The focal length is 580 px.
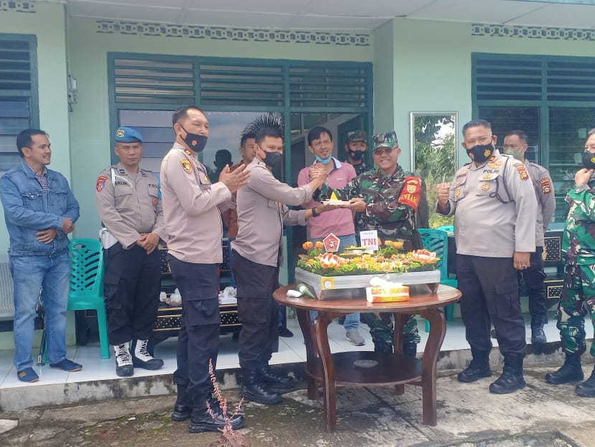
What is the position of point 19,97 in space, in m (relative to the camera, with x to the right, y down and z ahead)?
(-2.54, -1.15, 5.20)

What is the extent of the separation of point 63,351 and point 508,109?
5.27 metres

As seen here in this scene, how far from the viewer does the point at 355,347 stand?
5288 mm

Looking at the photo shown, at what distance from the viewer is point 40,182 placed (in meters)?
4.63

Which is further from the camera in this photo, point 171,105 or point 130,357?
point 171,105

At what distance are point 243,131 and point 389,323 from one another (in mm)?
2806

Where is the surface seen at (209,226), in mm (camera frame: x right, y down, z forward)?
(-567, 16, 3725)

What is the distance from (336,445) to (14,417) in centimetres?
232

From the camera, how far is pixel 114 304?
470 cm

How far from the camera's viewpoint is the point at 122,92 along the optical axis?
5.85 meters

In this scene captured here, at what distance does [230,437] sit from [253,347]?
150 cm

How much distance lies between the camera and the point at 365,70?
6.58m

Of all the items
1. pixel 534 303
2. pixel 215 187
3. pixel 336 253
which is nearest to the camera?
pixel 215 187

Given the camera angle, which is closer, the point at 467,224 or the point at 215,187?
the point at 215,187

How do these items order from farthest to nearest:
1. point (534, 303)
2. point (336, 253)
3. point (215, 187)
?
point (534, 303), point (336, 253), point (215, 187)

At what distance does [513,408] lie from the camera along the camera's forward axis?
4.13 metres

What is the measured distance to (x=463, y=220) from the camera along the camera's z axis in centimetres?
457

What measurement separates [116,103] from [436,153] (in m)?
3.41

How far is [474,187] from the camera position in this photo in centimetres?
453

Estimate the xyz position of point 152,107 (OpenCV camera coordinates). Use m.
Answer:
(-1.51, -1.21, 5.95)

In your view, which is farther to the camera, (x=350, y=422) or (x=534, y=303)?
(x=534, y=303)

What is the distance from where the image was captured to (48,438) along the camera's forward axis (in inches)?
146

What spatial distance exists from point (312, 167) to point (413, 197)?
0.92 meters
